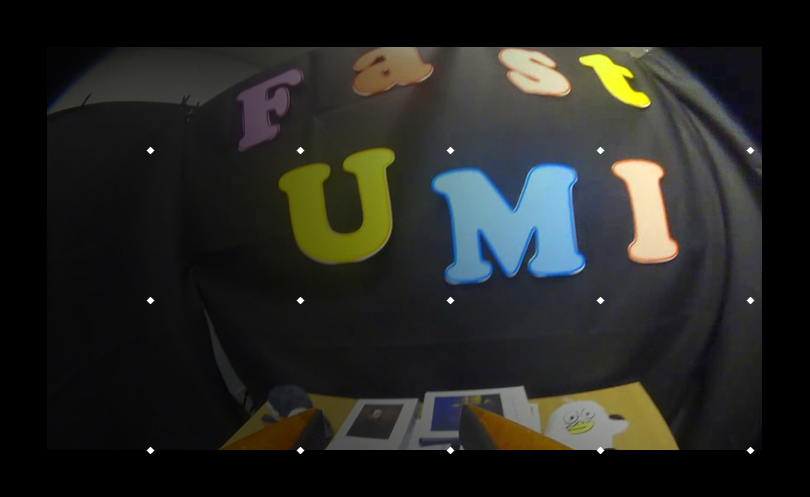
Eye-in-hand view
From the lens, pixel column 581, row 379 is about 59.5 cm away.
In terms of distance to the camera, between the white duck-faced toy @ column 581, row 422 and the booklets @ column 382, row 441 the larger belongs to the booklets.
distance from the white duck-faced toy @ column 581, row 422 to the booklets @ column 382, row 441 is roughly 38.4 cm
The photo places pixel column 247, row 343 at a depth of 87.1 cm.
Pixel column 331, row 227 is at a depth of 75.1 cm.
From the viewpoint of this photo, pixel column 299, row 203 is 76.4 cm away.
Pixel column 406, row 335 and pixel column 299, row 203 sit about 52.1 cm from each other.
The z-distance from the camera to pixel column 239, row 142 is 80.7 cm.
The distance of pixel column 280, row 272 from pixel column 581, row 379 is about 96.3 cm.
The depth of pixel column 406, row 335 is 72.0 cm.
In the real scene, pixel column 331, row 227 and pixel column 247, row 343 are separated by 60.6 cm, point to point.
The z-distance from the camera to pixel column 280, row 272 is 80.2 cm.
